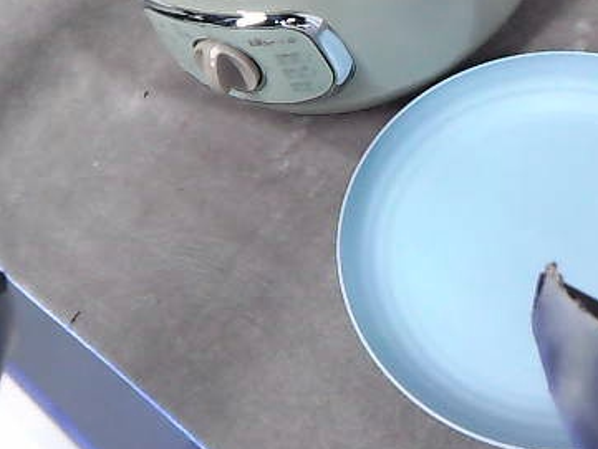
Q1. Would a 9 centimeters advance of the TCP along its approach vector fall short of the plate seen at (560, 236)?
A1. Yes

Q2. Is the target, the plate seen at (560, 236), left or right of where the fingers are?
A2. My answer: right.

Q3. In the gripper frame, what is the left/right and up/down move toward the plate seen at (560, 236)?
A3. Move the gripper 14.1 centimeters to the right and 10.2 centimeters down.

